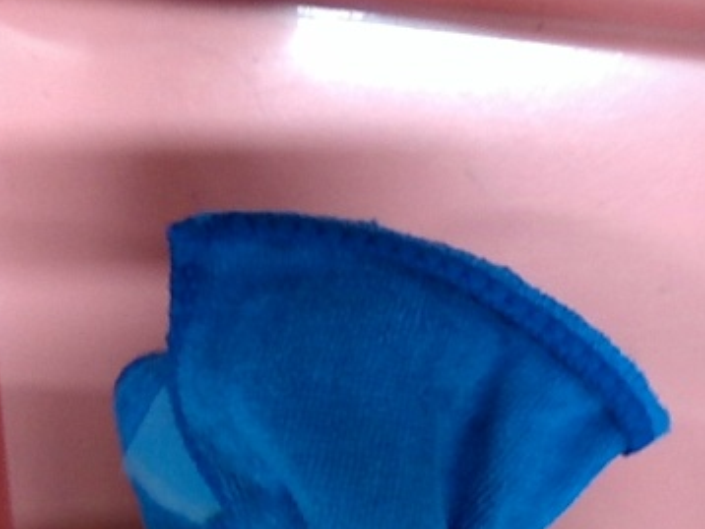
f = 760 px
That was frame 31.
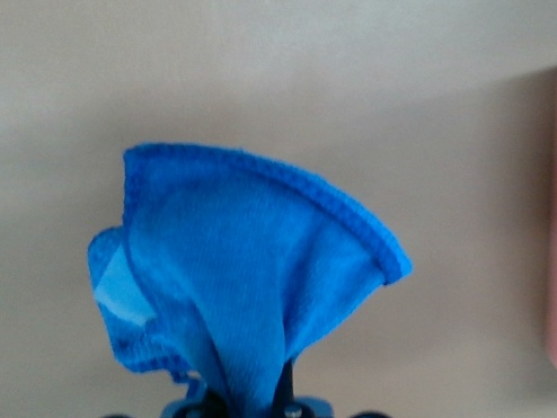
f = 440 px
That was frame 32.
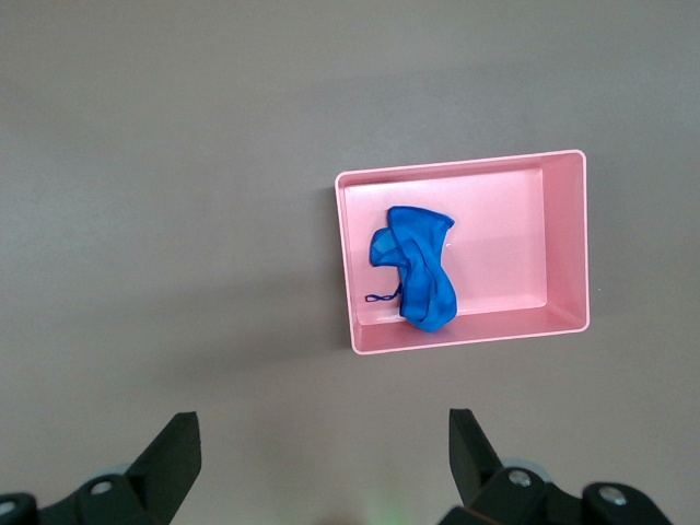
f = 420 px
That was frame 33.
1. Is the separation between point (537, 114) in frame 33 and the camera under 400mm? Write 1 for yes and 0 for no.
0
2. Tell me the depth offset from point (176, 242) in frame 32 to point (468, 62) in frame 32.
103mm.
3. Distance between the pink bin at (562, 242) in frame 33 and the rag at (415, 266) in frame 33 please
209mm.
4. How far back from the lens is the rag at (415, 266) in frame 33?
613mm.
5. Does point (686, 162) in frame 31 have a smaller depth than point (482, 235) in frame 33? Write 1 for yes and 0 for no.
1
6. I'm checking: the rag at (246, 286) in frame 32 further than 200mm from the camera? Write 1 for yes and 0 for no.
0
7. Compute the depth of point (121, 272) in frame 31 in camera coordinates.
197mm.
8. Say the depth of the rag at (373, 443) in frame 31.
129mm.
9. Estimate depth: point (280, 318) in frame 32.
134mm.
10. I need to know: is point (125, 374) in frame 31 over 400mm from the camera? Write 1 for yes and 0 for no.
0
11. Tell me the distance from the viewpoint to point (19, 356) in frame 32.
285mm.
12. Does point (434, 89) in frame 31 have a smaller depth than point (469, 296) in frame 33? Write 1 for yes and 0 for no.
1
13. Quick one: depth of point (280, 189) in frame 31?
190mm.
